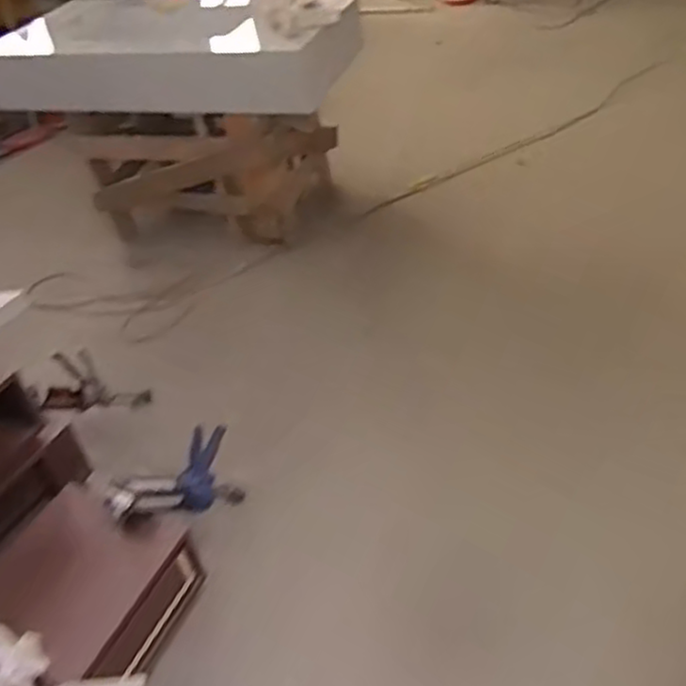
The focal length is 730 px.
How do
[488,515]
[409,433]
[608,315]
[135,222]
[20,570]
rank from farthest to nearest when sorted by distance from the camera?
1. [135,222]
2. [608,315]
3. [409,433]
4. [488,515]
5. [20,570]

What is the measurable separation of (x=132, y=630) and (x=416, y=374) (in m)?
0.989

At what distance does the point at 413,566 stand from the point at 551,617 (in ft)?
0.987

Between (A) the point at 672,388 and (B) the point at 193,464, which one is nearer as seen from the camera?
(B) the point at 193,464

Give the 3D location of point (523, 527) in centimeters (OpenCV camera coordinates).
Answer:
(40.2, 40.6, 164.5)

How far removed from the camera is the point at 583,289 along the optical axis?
219.2cm

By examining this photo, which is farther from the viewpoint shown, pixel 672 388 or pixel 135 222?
pixel 135 222

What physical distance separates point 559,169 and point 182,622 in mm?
1912

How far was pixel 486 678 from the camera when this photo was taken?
1.407 metres

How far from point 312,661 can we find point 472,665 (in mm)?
321

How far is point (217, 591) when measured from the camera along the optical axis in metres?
1.677

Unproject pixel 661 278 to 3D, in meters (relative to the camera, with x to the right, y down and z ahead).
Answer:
(0.976, -0.200, 2.196)

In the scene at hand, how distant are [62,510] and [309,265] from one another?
1215mm

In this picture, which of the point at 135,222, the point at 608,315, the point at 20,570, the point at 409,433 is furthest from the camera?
the point at 135,222

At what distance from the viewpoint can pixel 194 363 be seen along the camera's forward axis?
220.9 centimetres

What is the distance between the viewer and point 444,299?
7.384 feet

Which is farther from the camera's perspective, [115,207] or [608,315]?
[115,207]

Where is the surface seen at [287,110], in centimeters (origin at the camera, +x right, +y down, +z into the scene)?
(-17.0, -71.3, 221.2)

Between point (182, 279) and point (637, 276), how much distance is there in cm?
150.2

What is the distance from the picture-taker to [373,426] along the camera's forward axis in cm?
198.7

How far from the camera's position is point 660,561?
1.497 m

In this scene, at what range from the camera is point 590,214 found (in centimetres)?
235.8

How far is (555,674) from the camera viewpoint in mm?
1408
